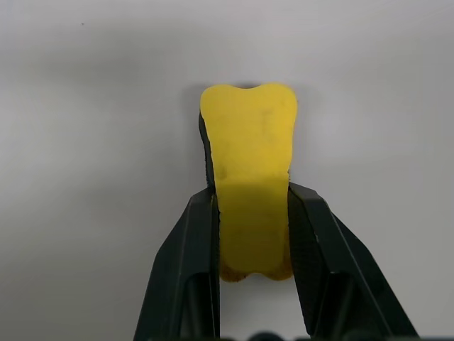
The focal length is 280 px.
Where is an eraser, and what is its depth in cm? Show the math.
Pixel: (250, 178)
Edge pixels: (248, 87), (248, 275)
Apparent size = 275 - 87 = 188 px
True size: about 6.0 cm
Distance = focal length * true size / apparent size = 280 * 6.0 / 188 = 8.9 cm
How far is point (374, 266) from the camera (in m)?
0.063
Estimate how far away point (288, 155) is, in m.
0.089
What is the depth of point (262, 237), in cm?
8.9
